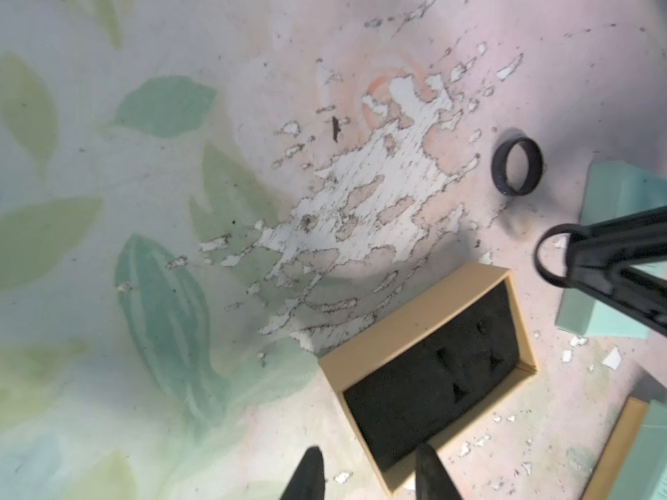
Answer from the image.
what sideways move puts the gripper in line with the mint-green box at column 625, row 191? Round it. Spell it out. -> right: five inches
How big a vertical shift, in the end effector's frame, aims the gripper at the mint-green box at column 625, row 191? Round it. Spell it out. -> up: two inches
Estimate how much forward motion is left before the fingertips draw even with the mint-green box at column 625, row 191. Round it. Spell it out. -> three inches
